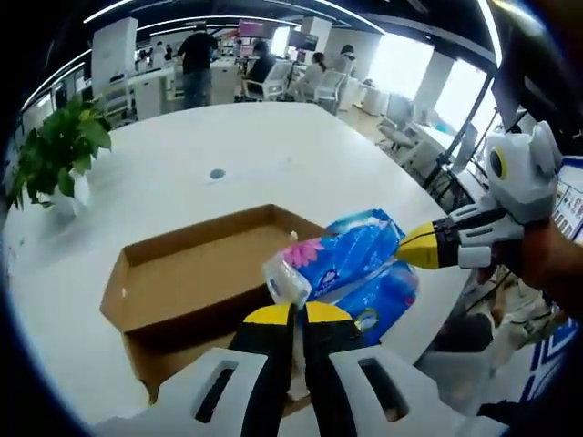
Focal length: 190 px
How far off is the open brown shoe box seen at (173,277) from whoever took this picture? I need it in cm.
23.1 centimeters

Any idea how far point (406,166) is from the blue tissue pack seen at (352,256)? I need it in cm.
307.9 centimeters

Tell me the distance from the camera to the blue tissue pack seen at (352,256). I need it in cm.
13.6 centimeters

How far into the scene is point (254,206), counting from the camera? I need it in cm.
41.4 centimeters

